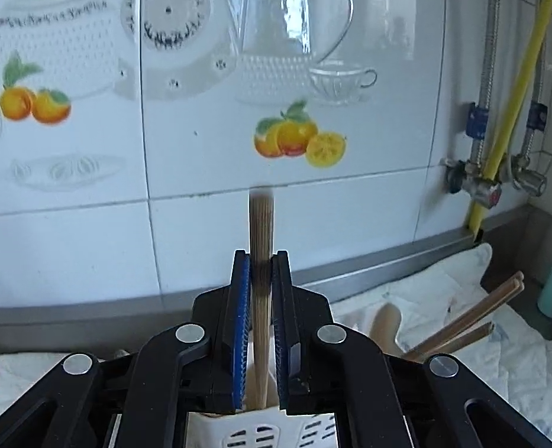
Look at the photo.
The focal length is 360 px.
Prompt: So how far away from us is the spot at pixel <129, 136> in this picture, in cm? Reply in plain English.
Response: The camera is 28.2 centimetres from the spot at pixel <129, 136>.

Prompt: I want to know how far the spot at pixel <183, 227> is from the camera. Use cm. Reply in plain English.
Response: Roughly 34.1 centimetres from the viewpoint.

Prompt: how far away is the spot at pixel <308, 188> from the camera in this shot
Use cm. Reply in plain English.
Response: Looks like 37.5 centimetres.

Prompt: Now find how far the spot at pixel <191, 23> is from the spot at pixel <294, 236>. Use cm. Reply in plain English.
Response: Just about 24.0 centimetres.

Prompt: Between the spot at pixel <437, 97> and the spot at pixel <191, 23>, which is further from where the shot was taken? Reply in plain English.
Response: The spot at pixel <437, 97> is the farther one.

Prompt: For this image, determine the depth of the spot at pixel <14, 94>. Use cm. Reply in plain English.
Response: About 22.6 centimetres.

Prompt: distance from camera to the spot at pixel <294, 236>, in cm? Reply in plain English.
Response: Roughly 39.6 centimetres.

